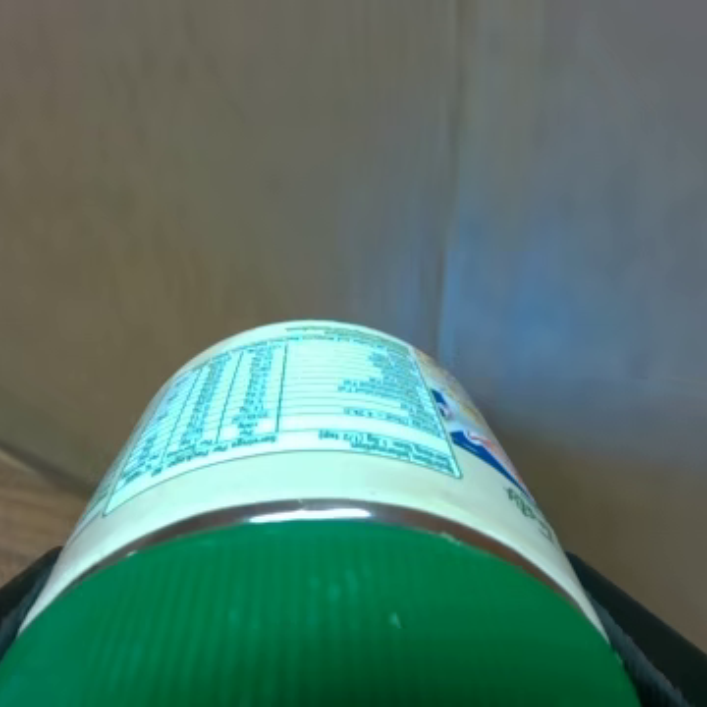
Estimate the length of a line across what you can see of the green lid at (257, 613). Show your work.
True span ≈ 5.3 cm
Endpoints: (41, 614), (578, 612)
Span in pixels = √((578 − 41)² + (614 − 612)²) = 537 px
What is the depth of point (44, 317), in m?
0.266
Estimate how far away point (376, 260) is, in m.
0.160
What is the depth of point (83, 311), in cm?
24.7
